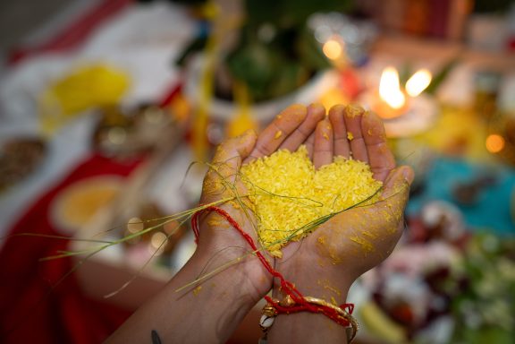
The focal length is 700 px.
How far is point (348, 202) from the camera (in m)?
0.54
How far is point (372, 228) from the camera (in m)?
0.51
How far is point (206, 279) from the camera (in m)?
0.53
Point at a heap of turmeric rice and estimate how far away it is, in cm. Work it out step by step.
Position in the image: (302, 193)
Edge pixels: (254, 205), (372, 176)
Span in pixels = √((372 - 254)² + (205 - 176)²) = 122 px
True span ≈ 9.5 cm
Depth = focal length · true span / span in pixels = 700 · 9.5 / 122 = 54.5 cm
